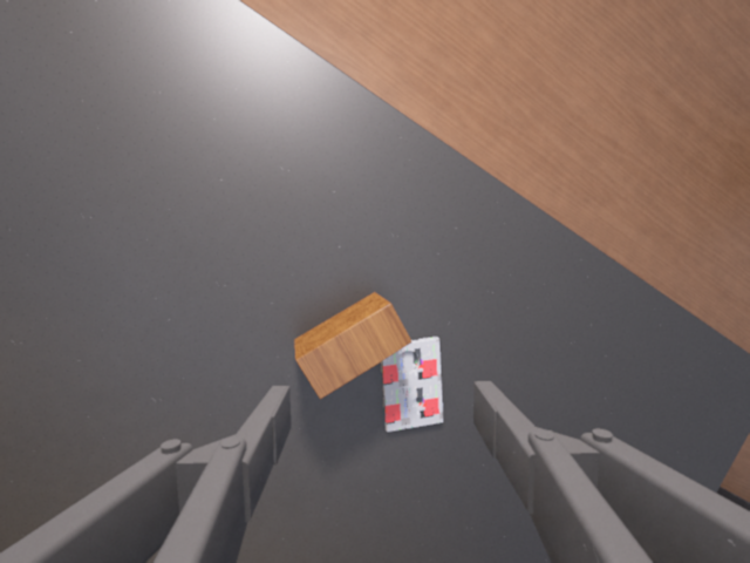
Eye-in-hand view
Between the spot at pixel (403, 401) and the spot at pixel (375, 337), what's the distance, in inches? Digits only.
5
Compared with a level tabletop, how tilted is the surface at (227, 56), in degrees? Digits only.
0
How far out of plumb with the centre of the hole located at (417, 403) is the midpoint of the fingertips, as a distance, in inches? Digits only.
8
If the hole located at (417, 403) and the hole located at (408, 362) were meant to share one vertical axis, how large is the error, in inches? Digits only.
2
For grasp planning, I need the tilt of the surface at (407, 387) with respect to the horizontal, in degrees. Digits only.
0
